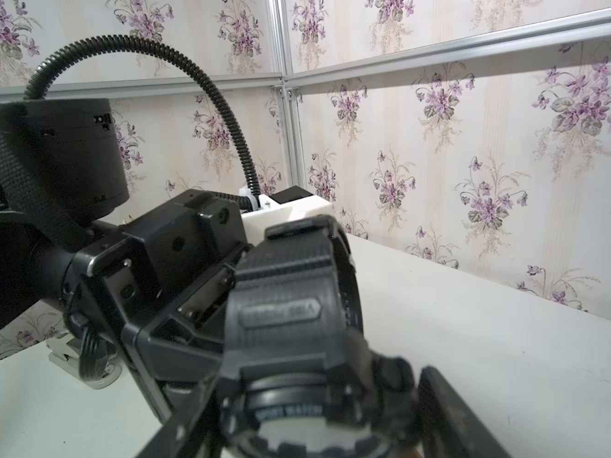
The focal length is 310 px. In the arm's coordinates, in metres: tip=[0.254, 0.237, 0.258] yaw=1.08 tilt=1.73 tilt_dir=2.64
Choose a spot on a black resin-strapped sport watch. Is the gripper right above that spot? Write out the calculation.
Black resin-strapped sport watch: at (298, 354)
Spot straight below the gripper: below the picture
Offset right in the picture ≈ -0.002 m
Offset up in the picture ≈ -0.016 m (as if seen from straight overhead; perspective puts the point's pixel above the landing spot)
Picture right, in the arm's axes = (cos(yaw), sin(yaw)) = (cos(1.08), sin(1.08)) = (0.471, 0.882)
Picture up, in the arm's axes = (-sin(yaw), cos(yaw)) = (-0.882, 0.471)
Move = offset right * picture right + offset up * picture up = -0.002 * (0.471, 0.882) + (-0.016) * (-0.882, 0.471) = (0.013, -0.009) m
New position = tip + move = (0.254, 0.237) + (0.013, -0.009) = (0.267, 0.228) m
Distance to move = sqrt(0.013^2 + (-0.009)^2) = 0.016 m
Lined up (within 0.02 m)? 0.016 < 0.02, so yes
